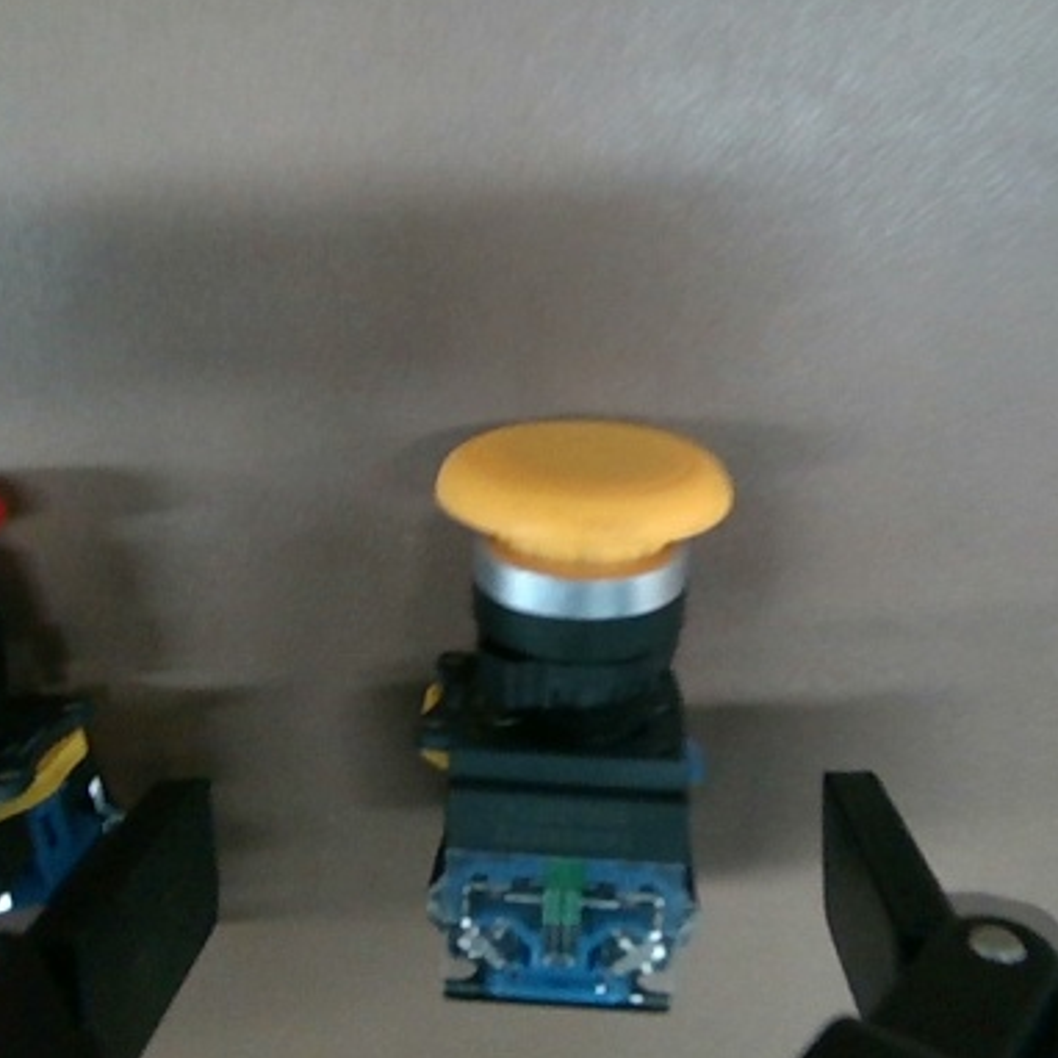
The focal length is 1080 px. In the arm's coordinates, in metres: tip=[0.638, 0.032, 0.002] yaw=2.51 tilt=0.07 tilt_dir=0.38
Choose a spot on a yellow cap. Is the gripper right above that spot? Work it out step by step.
Yellow cap: at (585, 499)
Where the gripper would land: (517, 799)
Offset right in the image ~ 0.011 m
Offset up in the image ~ 0.051 m
Image right, in the arm's axes = (cos(yaw), sin(yaw)) = (cos(2.51), sin(2.51)) = (-0.807, 0.590)
Image up, in the arm's axes = (-sin(yaw), cos(yaw)) = (-0.590, -0.807)
Move = offset right * image right + offset up * image up = 0.011 * (-0.807, 0.590) + 0.051 * (-0.590, -0.807) = (-0.039, -0.035) m
Goal = tip + move = (0.638, 0.032) + (-0.039, -0.035) = (0.599, -0.003) m
Length of the move = sqrt((-0.039)**2 + (-0.035)**2) = 0.052 m
Lined up (within 0.02 m)? 0.052 >= 0.02, so no
